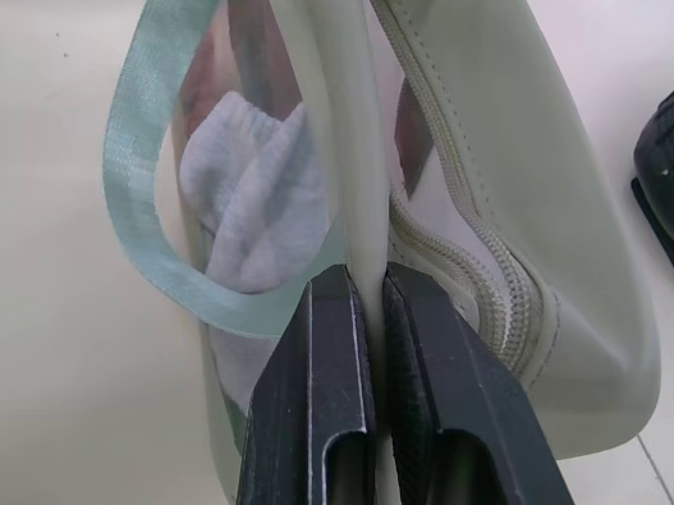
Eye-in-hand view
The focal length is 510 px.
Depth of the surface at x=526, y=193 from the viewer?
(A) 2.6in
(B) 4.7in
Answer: (B) 4.7in
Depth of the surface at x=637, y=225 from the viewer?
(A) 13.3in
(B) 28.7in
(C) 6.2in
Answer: (A) 13.3in
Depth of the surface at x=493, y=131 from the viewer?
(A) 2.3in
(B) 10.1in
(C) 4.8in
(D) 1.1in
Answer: (C) 4.8in
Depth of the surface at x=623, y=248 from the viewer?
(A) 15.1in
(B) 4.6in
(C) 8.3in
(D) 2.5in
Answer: (B) 4.6in
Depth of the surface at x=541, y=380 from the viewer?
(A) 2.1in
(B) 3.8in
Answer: (B) 3.8in
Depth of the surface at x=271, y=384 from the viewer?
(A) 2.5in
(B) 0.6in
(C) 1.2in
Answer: (A) 2.5in
